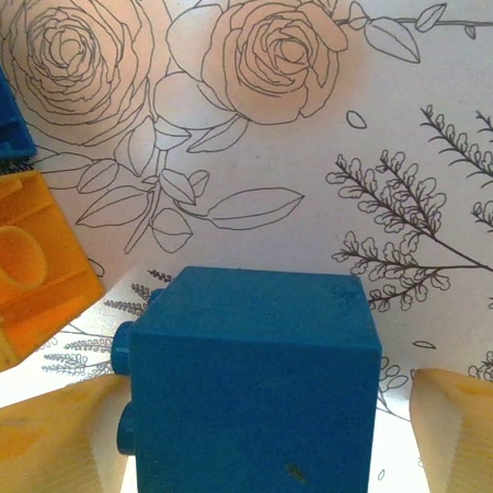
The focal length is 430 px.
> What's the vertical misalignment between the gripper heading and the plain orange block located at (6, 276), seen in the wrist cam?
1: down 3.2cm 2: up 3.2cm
2: up 3.2cm
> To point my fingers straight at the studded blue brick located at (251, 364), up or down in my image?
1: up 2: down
1: up
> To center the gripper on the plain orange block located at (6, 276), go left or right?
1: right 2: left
2: left
